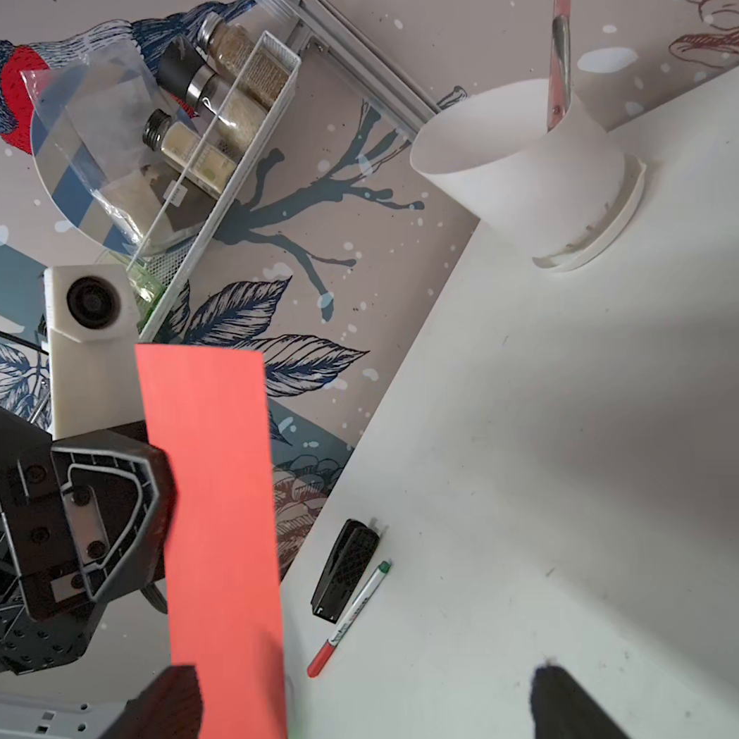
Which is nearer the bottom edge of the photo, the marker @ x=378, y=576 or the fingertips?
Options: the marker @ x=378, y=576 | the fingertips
the fingertips
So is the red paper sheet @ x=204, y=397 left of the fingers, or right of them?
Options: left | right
left
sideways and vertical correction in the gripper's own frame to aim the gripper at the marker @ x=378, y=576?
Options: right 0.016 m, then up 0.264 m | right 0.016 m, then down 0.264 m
right 0.016 m, then down 0.264 m
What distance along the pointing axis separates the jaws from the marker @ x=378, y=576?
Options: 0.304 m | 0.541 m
0.304 m
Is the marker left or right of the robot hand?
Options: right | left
right
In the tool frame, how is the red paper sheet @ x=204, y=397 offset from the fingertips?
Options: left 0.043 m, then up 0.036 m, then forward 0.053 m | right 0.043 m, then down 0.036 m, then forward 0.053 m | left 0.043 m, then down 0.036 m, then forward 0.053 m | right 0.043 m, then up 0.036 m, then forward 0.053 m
left 0.043 m, then up 0.036 m, then forward 0.053 m
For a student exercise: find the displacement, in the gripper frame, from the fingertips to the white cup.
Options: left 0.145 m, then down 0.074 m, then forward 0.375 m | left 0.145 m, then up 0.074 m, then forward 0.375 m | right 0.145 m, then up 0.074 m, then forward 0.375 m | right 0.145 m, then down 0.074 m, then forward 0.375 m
right 0.145 m, then up 0.074 m, then forward 0.375 m
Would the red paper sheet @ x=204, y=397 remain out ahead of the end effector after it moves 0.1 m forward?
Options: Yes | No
No
